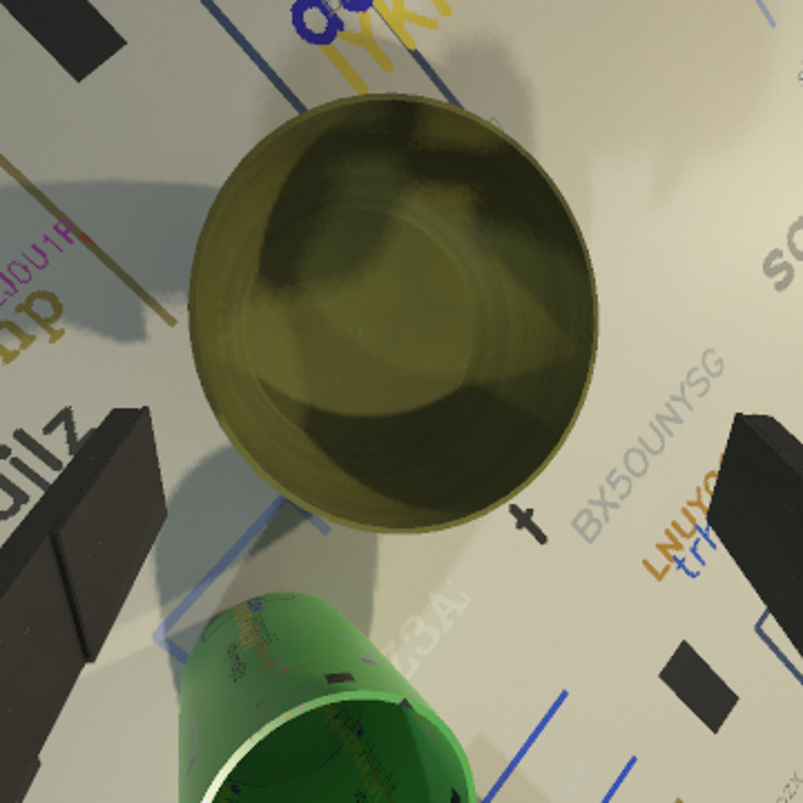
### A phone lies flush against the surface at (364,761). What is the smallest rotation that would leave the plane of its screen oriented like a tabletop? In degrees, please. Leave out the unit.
88

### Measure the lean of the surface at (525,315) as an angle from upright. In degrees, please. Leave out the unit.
26

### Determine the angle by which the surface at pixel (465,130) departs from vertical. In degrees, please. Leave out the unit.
5

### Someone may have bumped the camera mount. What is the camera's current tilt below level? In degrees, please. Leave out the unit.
69

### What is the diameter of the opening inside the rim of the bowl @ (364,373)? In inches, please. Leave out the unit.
4

